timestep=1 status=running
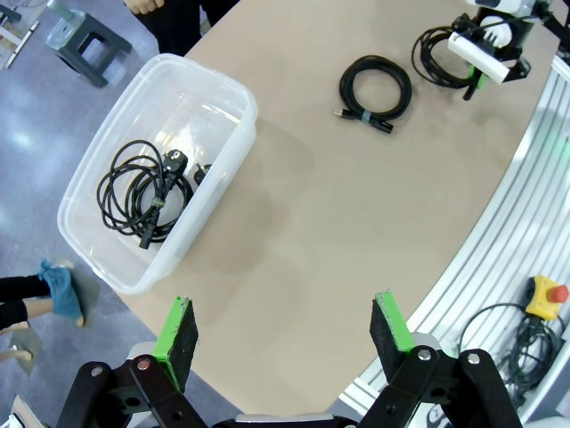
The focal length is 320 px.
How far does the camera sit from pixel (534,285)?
That's 53.4 cm.
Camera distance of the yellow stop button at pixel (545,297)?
Approximately 49.3 cm.
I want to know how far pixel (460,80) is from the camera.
Roughly 41.8 cm from the viewpoint.
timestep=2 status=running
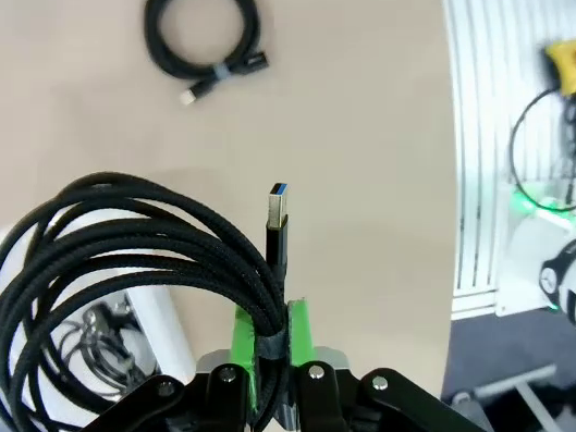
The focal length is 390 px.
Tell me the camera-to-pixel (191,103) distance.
39.4 cm, roughly.
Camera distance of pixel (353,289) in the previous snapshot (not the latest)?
Roughly 47.3 cm.
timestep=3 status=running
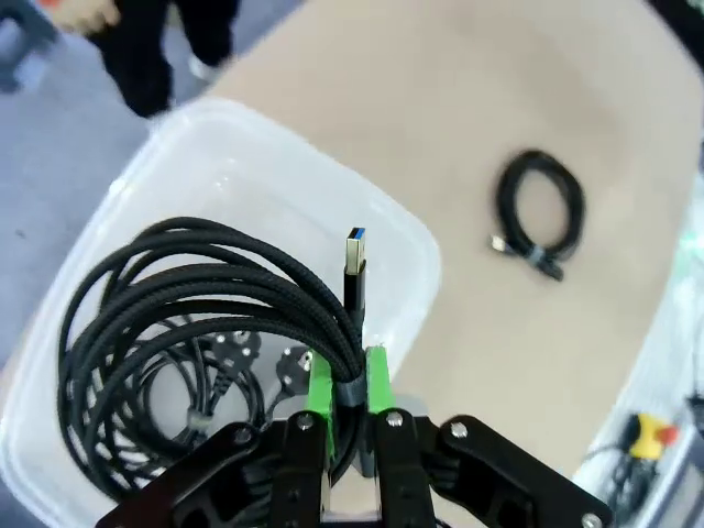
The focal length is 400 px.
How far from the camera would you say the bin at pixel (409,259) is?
Its depth is about 27.1 cm.
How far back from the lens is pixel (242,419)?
31.8 cm from the camera.
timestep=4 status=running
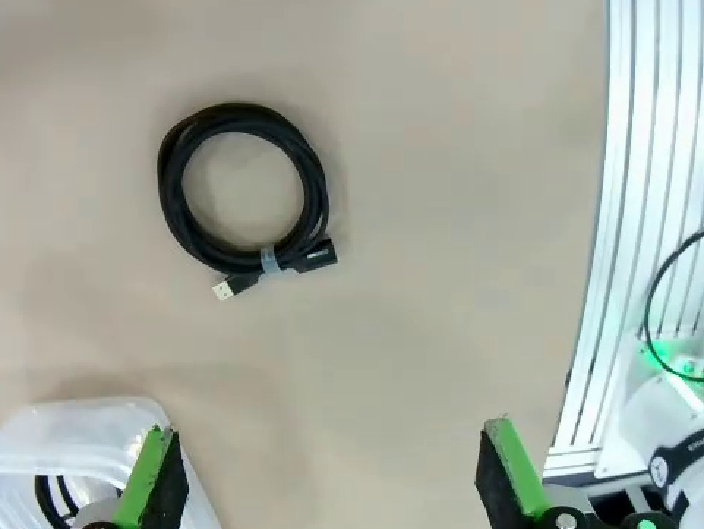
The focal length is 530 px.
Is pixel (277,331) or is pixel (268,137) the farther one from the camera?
It's pixel (277,331).
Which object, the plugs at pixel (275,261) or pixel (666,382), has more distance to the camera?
That would be pixel (666,382).
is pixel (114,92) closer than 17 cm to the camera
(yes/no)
No.
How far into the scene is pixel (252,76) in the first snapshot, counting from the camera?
It's 53.2 cm away.
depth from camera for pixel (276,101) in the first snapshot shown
Somewhere near 52.1 cm.
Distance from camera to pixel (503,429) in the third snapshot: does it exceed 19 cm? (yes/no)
Yes.
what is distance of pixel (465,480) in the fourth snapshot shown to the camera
I'd say 49.5 cm.
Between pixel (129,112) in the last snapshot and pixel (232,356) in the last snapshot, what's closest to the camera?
Pretty sure it's pixel (129,112) in the last snapshot.
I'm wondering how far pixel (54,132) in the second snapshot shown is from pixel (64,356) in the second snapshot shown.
About 28.3 cm.
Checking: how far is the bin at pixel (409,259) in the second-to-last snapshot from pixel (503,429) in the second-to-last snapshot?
About 24.6 cm.
